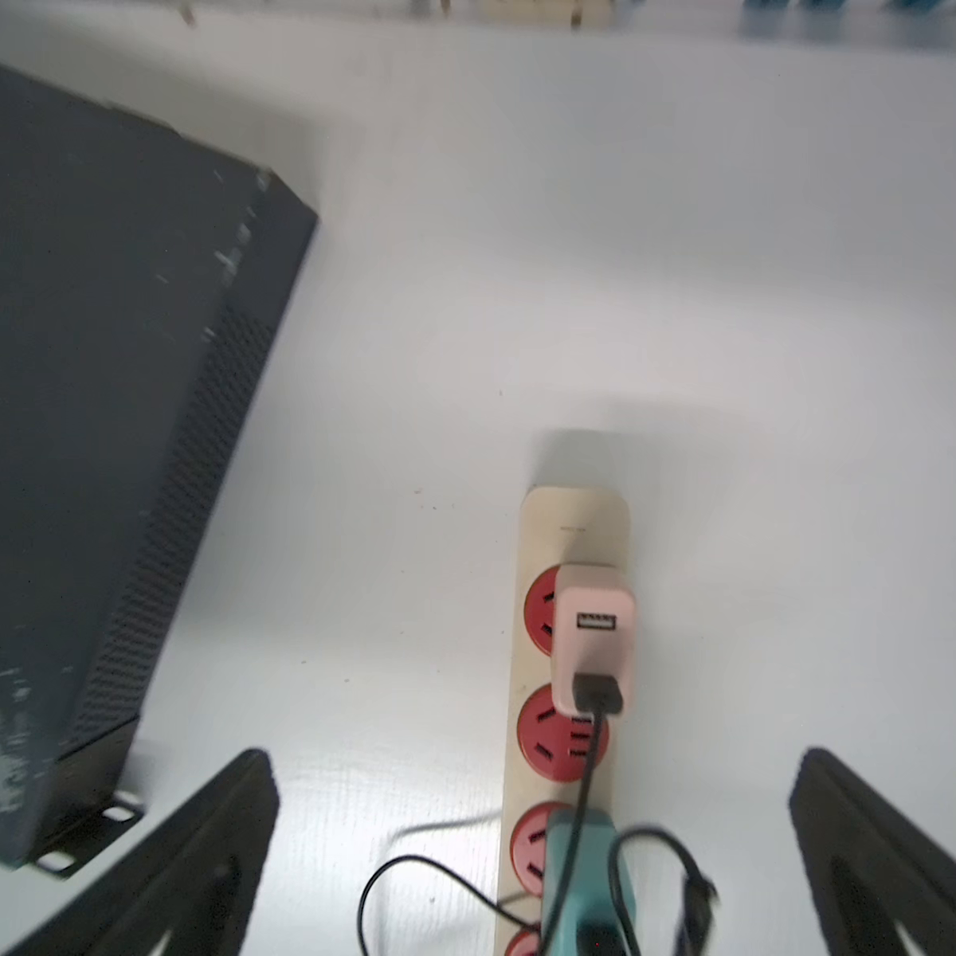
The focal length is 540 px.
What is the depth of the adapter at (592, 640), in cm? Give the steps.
True size ~ 2.6 cm
Edges: (553, 639), (634, 643)
Size in the image = sqrt((634 - 553)**2 + (643 - 639)**2) = 81 px
Distance = focal length * true size / size in the image = 540 * 2.6 / 81 = 17.3 cm
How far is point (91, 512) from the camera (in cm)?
21.8
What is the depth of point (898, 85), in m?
0.25
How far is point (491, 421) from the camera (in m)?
0.25
